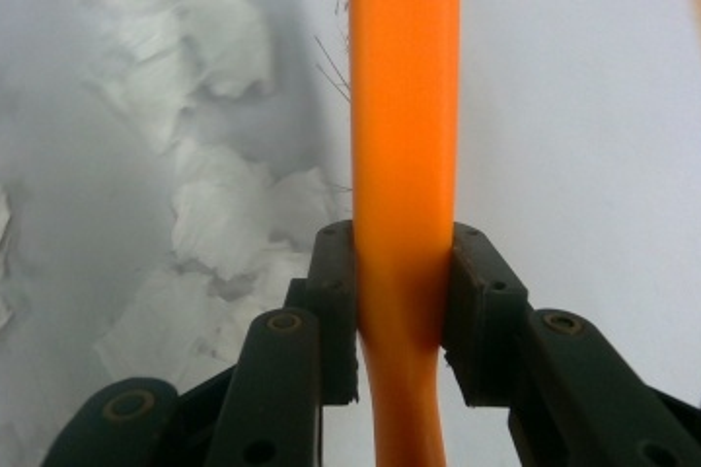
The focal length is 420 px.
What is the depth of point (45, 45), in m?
0.17
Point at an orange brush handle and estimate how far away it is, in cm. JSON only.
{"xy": [404, 32], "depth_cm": 7.9}
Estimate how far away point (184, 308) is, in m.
0.17
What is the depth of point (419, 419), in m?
0.10
